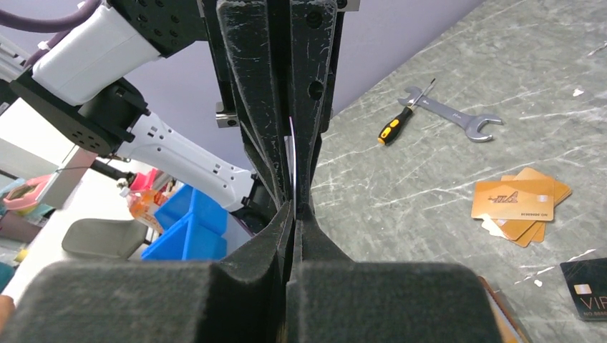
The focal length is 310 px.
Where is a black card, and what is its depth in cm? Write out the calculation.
Position in the image: (585, 273)
Opposite edges: (583, 261), (583, 319)
Apparent size = 319 - 261 = 58 px
Real size ≈ 5.4 cm
Distance from the camera = focal length × real size / apparent size = 310 × 5.4 / 58 = 28.9 cm
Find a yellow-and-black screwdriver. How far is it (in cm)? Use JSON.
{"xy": [393, 128], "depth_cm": 56.7}
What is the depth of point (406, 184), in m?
0.503
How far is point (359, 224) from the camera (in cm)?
52.2
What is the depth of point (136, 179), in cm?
138.3
